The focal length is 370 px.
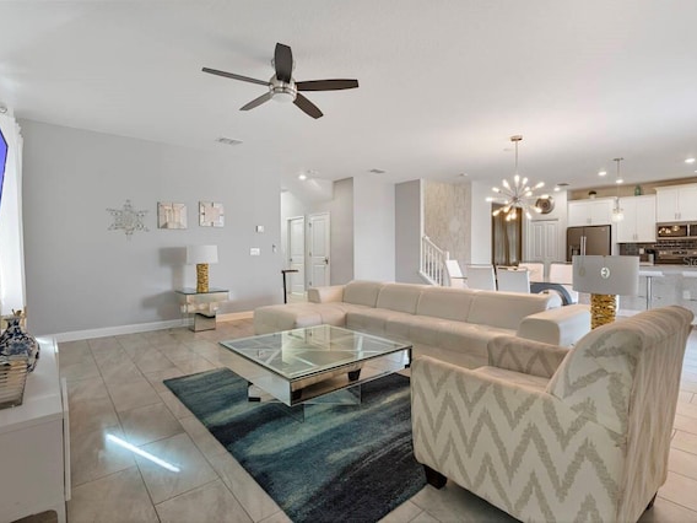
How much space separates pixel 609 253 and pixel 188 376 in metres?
9.25

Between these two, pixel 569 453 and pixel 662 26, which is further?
pixel 662 26

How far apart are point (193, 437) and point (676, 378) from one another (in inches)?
106

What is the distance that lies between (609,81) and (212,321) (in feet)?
18.0

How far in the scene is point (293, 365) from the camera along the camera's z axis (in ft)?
8.44

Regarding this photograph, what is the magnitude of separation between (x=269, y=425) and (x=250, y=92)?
3.07m

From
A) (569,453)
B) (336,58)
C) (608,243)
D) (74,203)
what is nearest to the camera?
(569,453)

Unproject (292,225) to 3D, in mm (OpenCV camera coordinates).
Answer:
(-1453, -948, 9636)

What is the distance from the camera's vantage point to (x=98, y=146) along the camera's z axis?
16.3 ft

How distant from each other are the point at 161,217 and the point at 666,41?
5908mm

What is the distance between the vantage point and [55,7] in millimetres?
2430

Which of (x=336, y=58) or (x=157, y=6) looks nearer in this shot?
(x=157, y=6)

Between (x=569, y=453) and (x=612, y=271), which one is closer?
(x=569, y=453)

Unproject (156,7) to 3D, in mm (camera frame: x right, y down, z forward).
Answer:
(-1257, -1661, 2421)

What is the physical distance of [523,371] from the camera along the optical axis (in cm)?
224

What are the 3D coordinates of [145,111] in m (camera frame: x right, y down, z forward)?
(-2.31, -1.71, 4.20)

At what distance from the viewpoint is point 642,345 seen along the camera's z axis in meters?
1.20

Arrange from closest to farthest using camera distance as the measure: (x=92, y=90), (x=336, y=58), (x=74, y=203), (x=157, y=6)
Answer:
(x=157, y=6), (x=336, y=58), (x=92, y=90), (x=74, y=203)

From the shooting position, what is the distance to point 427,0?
2.30 meters

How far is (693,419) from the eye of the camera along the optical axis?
8.71 ft

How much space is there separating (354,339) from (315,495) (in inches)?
61.9

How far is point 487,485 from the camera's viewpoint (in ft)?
5.19

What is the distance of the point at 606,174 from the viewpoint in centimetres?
757
